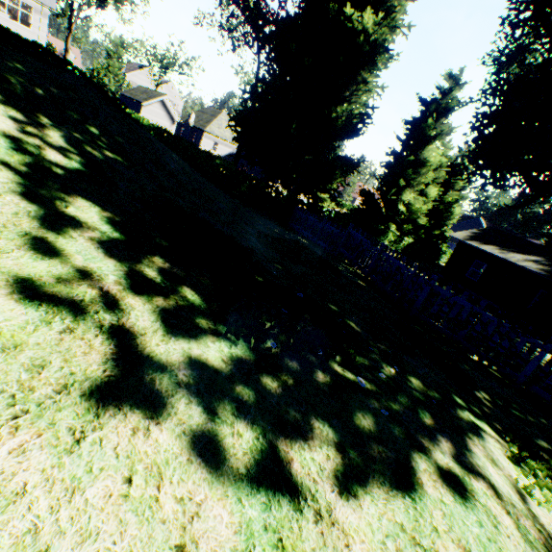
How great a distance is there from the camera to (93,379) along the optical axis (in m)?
1.46

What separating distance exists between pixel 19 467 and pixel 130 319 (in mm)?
983

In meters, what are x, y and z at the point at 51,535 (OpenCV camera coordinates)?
(-0.69, 0.80, 0.94)

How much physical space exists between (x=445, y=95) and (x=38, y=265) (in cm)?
3420

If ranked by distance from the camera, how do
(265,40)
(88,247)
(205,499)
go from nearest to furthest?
(205,499) < (88,247) < (265,40)

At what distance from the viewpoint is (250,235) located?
5856 mm

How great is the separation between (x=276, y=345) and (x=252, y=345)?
206 mm

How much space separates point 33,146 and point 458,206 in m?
46.9

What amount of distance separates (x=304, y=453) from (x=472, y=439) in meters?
2.15

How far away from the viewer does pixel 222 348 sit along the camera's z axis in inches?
88.2

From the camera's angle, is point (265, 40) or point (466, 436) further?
point (265, 40)

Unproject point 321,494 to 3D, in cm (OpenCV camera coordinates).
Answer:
(24, 116, 160)

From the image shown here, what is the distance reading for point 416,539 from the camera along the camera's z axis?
162 centimetres

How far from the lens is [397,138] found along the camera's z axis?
98.0ft

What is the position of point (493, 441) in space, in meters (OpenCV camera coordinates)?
(2.29, 1.74, 3.15)

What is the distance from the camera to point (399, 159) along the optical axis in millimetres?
30462

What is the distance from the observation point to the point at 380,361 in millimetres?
3594

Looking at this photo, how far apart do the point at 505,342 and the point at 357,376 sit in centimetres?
544

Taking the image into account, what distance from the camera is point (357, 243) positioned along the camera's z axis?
1118 cm

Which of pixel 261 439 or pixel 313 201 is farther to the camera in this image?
pixel 313 201

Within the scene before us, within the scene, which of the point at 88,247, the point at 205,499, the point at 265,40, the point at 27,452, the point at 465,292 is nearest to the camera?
the point at 27,452

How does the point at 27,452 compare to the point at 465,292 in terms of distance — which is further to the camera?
the point at 465,292

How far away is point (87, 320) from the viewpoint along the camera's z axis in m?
1.75
